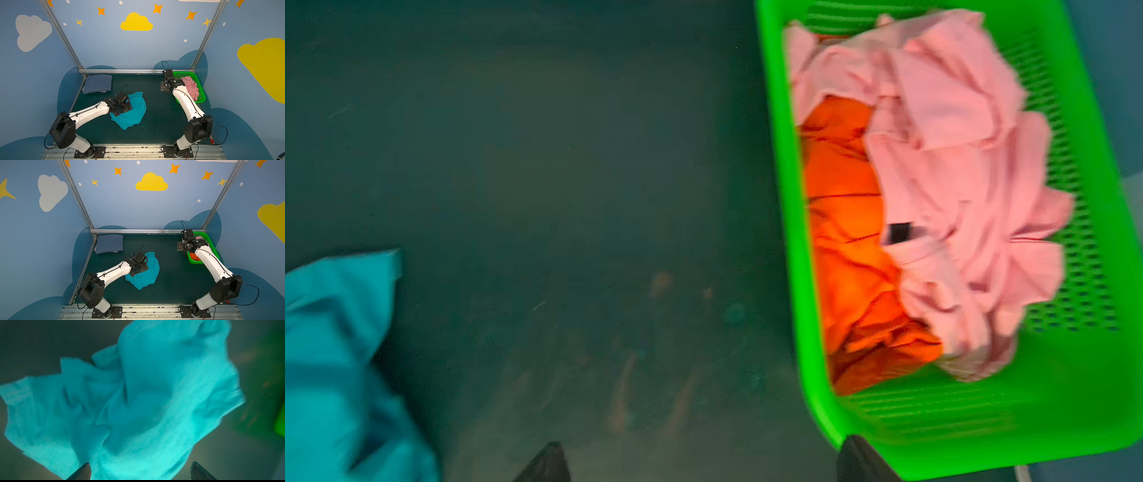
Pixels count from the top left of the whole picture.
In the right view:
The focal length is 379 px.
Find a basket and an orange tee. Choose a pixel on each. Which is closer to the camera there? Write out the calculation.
Basket: at (1088, 417), depth ≈ 26.7 cm
Orange tee: at (843, 213), depth ≈ 31.1 cm
Depths: 26.7 < 31.1
Answer: basket
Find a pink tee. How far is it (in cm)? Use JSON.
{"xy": [972, 167], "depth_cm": 30.6}
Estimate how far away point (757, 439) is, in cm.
31.1
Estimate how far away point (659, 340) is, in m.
0.315
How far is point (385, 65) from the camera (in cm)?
32.8
